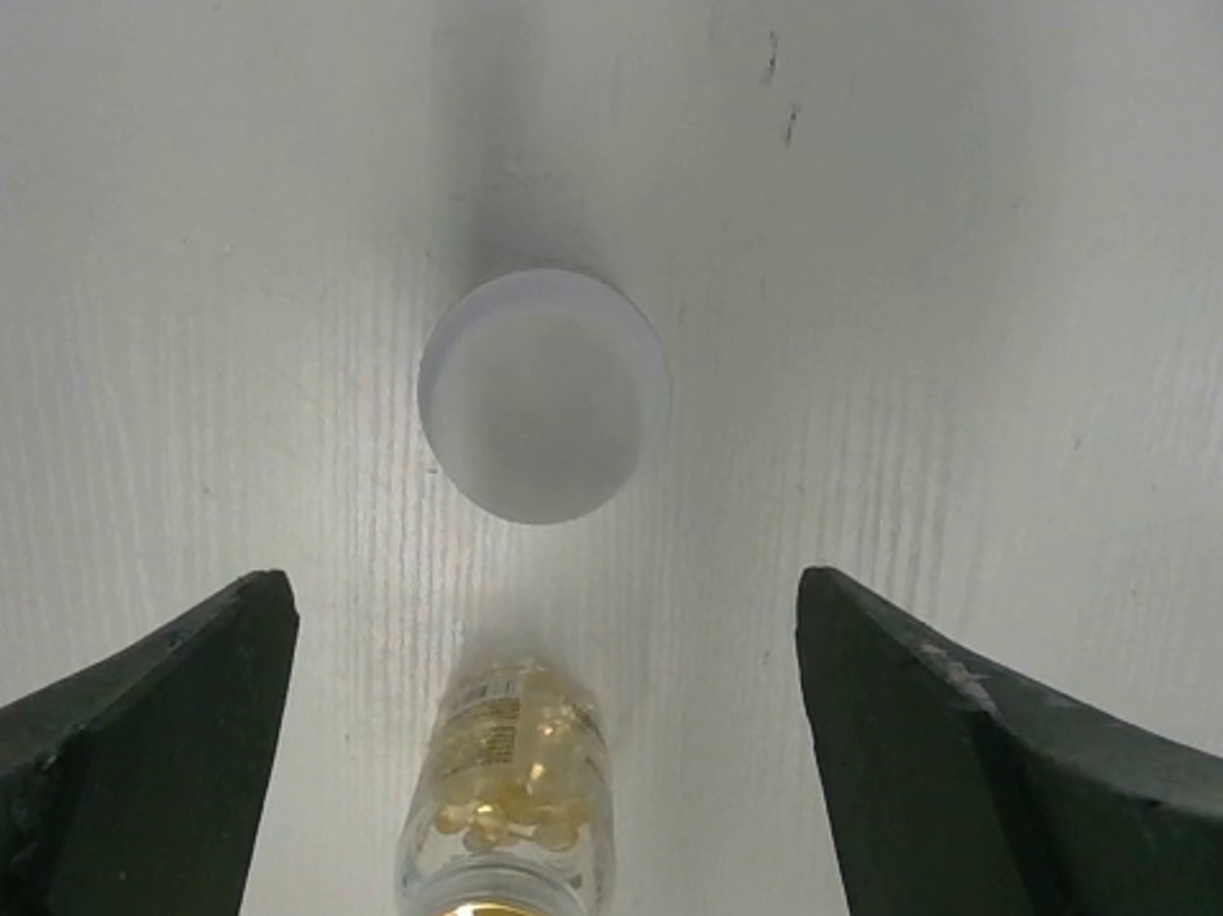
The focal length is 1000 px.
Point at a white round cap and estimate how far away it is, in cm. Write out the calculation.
Position in the image: (543, 369)
Edges: (455, 479), (630, 304)
Apparent span = sqrt((630 - 455)^2 + (479 - 304)^2) = 247 px
Actual span: about 4.6 cm
Depth = focal length * actual span / apparent span = 1000 * 4.6 / 247 = 18.6 cm
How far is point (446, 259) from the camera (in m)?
0.254
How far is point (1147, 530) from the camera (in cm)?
26.3
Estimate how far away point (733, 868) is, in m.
0.292
